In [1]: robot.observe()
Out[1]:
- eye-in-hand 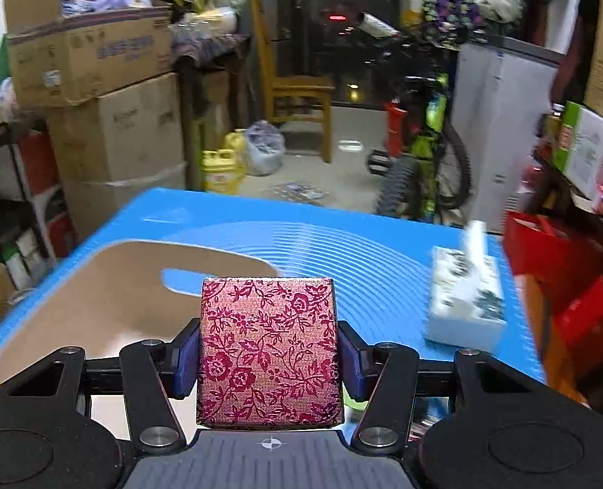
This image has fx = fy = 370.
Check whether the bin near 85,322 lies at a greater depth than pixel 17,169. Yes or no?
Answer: No
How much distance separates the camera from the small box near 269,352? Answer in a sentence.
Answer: The range from the camera to the small box near 269,352 is 0.118 m.
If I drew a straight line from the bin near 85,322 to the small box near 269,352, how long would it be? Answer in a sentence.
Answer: Measured point to point, the bin near 85,322 and the small box near 269,352 are 0.300 m apart.
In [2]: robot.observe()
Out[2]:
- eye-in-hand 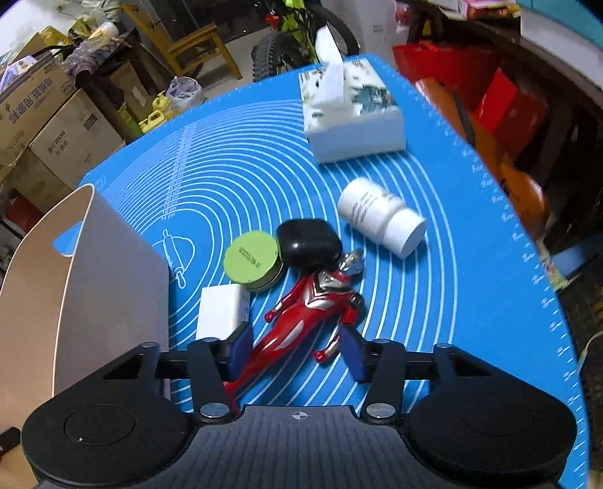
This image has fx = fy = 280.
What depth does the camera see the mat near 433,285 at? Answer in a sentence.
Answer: In this image, the depth of the mat near 433,285 is roughly 0.184 m.
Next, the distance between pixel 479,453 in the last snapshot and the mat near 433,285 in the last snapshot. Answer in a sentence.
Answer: The distance from pixel 479,453 in the last snapshot to the mat near 433,285 in the last snapshot is 0.160 m.
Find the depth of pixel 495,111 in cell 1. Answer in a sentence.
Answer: From where the picture was taken, pixel 495,111 in cell 1 is about 1.224 m away.
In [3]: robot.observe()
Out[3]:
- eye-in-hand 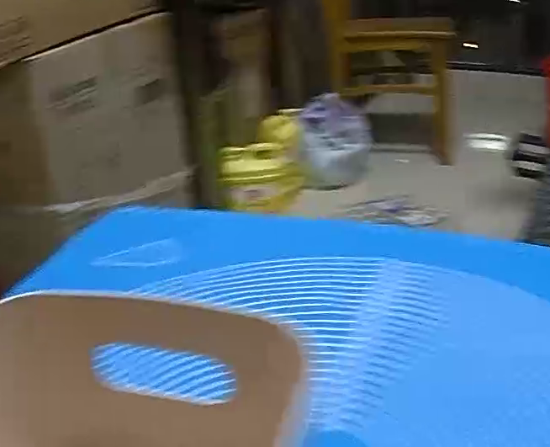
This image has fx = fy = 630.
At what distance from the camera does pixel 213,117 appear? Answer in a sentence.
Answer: From the look of it, pixel 213,117 is 1.499 m from the camera.
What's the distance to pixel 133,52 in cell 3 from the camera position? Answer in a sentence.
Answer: Relative to the camera, pixel 133,52 in cell 3 sits at a depth of 1.135 m.
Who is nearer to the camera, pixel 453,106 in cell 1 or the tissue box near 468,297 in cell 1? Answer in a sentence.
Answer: Checking pixel 453,106 in cell 1 against the tissue box near 468,297 in cell 1, the one with less depth is the tissue box near 468,297 in cell 1.
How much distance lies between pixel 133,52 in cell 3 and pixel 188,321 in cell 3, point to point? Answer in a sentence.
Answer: The actual distance between pixel 133,52 in cell 3 and pixel 188,321 in cell 3 is close to 0.938 m.
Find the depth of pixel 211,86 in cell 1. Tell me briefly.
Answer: The depth at pixel 211,86 in cell 1 is 1.520 m.
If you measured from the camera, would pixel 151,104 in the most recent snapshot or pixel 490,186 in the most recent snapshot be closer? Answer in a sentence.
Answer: Of pixel 490,186 in the most recent snapshot and pixel 151,104 in the most recent snapshot, the one nearer the lens is pixel 151,104 in the most recent snapshot.
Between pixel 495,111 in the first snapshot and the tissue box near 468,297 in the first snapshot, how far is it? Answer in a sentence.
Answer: The Euclidean distance from the tissue box near 468,297 in the first snapshot to pixel 495,111 in the first snapshot measures 1.172 m.
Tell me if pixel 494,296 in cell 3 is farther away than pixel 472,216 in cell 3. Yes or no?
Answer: No
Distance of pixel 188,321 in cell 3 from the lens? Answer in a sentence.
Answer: Measured from the camera, pixel 188,321 in cell 3 is 0.304 m away.
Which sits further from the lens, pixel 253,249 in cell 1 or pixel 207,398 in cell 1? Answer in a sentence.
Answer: As for pixel 207,398 in cell 1 and pixel 253,249 in cell 1, the farther away is pixel 253,249 in cell 1.
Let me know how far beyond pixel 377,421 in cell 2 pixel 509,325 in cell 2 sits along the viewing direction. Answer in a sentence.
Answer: Taking pixel 377,421 in cell 2 as the reference, pixel 509,325 in cell 2 is farther away by 0.097 m.
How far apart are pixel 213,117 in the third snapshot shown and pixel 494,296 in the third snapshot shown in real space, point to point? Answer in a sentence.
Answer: Between pixel 213,117 in the third snapshot shown and pixel 494,296 in the third snapshot shown, the distance is 1.104 m.
